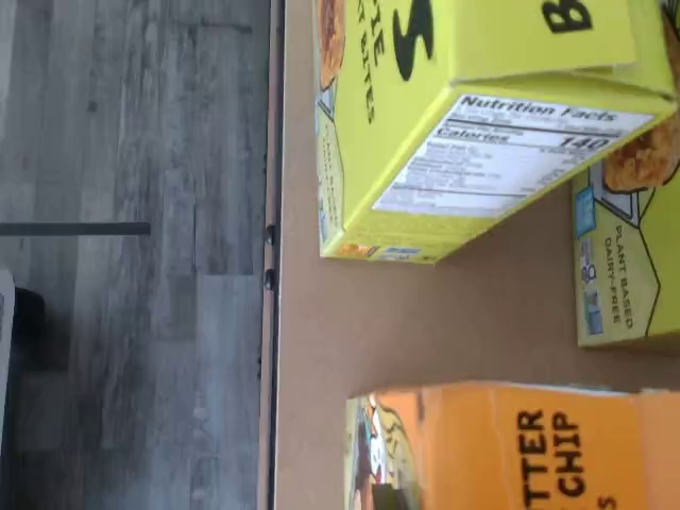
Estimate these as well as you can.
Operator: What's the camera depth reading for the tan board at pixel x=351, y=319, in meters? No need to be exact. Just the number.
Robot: 0.26
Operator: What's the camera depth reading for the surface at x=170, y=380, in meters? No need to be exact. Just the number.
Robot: 0.94
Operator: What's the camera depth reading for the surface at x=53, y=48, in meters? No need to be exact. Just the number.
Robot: 1.03
